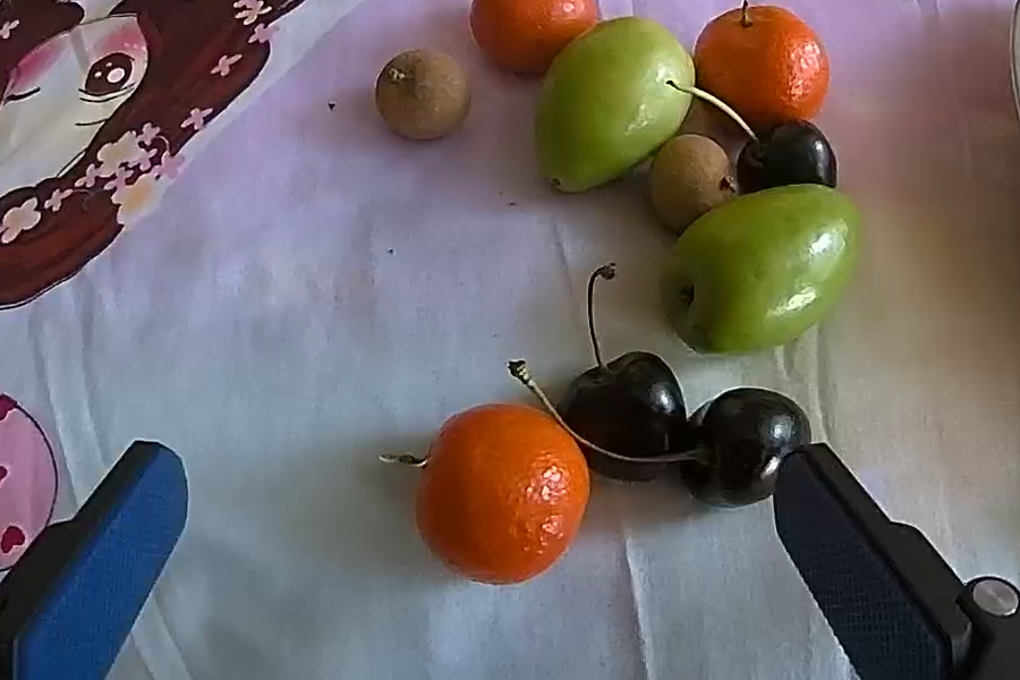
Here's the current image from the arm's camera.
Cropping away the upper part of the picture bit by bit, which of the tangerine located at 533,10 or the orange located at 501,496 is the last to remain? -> the orange
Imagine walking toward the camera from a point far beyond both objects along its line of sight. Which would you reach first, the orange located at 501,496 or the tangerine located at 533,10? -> the tangerine
